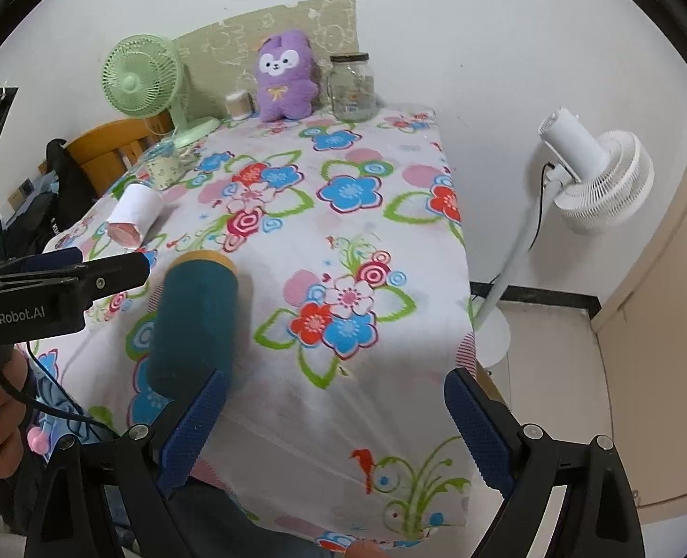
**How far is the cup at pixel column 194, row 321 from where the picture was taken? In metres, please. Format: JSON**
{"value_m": 0.179}

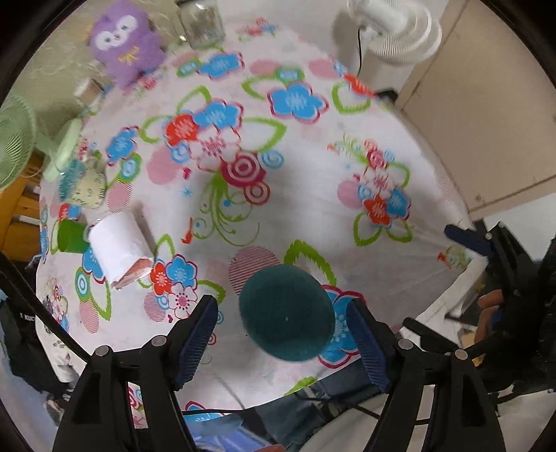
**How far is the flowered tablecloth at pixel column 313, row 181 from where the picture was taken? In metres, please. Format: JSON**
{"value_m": 0.237}

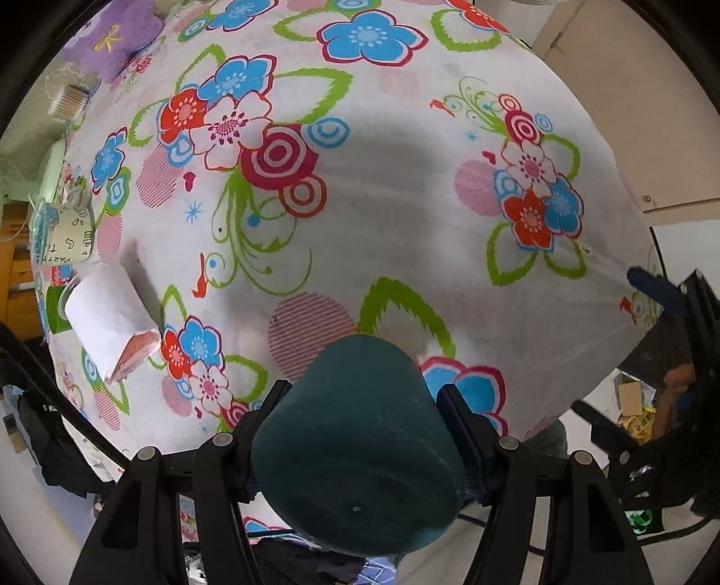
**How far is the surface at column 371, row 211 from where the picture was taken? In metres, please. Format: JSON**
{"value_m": 0.153}

